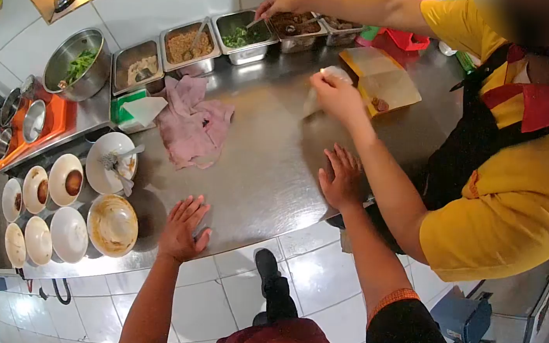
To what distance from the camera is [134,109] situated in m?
0.53

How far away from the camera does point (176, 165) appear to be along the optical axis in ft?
1.91

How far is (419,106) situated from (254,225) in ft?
2.08

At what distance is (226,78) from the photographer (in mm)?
692

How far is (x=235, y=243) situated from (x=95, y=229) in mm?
372

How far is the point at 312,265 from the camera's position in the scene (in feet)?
4.51

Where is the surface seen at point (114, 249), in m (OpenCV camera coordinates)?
(-0.399, 0.210, 0.490)

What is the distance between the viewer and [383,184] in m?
0.38

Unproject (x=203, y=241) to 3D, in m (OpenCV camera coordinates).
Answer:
(-0.161, 0.166, 0.526)

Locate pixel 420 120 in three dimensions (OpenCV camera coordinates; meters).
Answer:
(0.465, -0.148, 0.642)

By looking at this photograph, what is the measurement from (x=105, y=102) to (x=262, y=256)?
113.2 centimetres

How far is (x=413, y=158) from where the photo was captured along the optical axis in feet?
1.92

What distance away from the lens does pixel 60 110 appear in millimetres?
444

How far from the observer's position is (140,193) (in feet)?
1.90

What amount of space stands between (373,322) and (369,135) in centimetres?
31.9

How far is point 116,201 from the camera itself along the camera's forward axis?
51.2 cm

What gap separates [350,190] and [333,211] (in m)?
0.07

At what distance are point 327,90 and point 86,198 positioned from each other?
68.7cm
